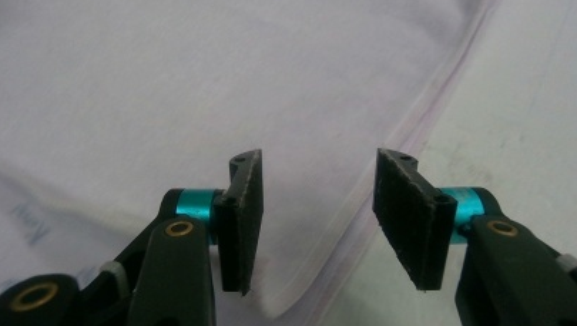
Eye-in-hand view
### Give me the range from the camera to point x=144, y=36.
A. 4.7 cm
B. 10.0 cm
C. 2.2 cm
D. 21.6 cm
D

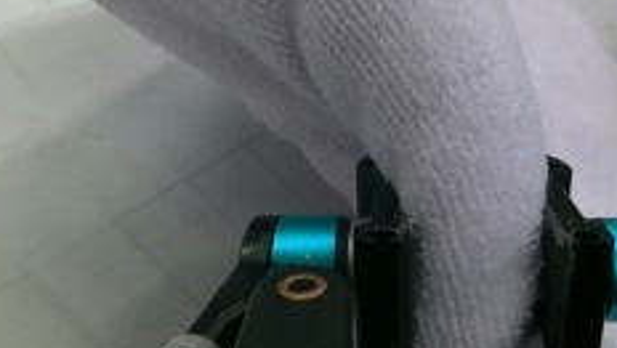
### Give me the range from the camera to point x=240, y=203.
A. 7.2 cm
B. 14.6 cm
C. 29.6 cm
B

